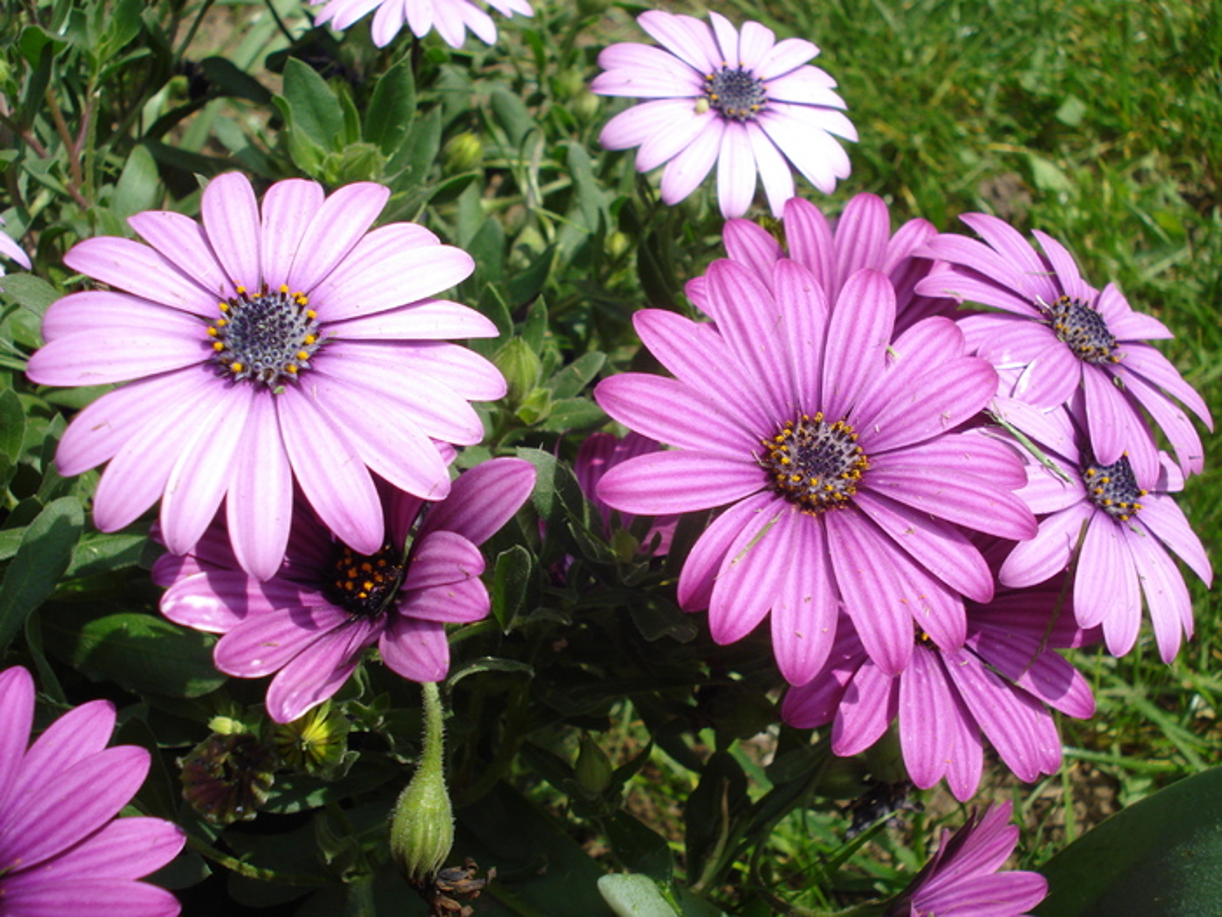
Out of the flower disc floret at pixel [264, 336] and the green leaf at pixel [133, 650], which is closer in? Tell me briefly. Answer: The flower disc floret.
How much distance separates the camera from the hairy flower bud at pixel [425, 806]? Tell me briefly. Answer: About 231 mm.
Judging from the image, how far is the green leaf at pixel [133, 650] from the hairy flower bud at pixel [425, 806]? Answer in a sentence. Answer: It's about 63 mm.
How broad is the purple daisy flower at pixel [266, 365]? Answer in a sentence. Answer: I'd estimate 63 mm.
